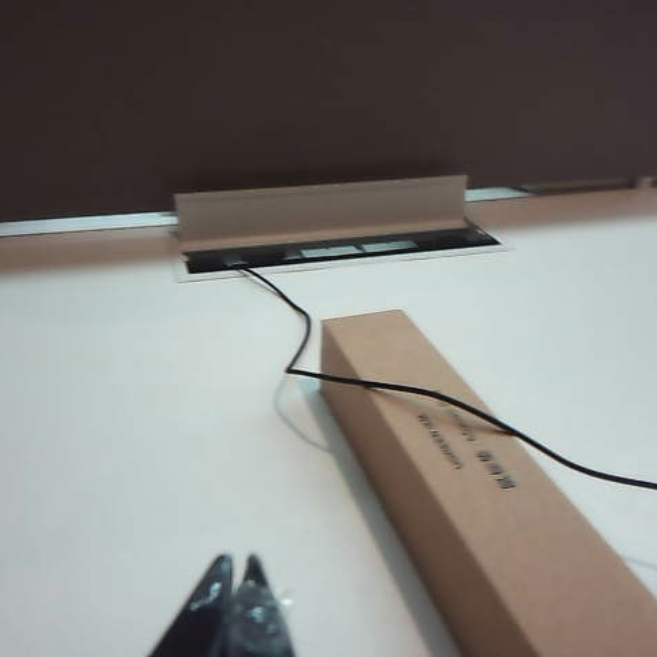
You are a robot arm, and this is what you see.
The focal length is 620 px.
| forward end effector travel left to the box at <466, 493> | 175 millimeters |
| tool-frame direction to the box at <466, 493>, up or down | down |
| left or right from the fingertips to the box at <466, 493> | right |
